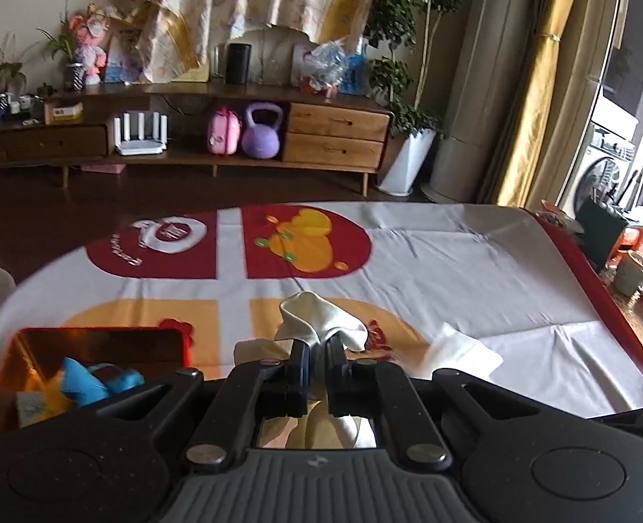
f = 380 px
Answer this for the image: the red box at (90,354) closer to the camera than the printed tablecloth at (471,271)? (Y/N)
Y.

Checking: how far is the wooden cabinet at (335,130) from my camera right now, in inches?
67.3 inches.

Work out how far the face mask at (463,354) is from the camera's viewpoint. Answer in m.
0.399 metres.

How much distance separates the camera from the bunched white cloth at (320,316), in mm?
149 millimetres.

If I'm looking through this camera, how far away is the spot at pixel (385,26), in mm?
1556 millimetres.

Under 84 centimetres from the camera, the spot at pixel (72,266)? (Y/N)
Y.

